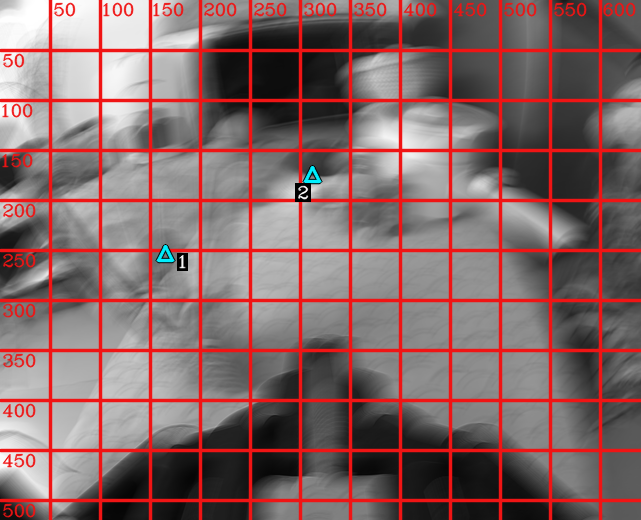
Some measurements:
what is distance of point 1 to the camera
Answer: The depth is 297 millimeters.
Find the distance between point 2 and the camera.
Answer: Around 563 millimeters.
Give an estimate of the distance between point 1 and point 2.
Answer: approx 342 millimeters
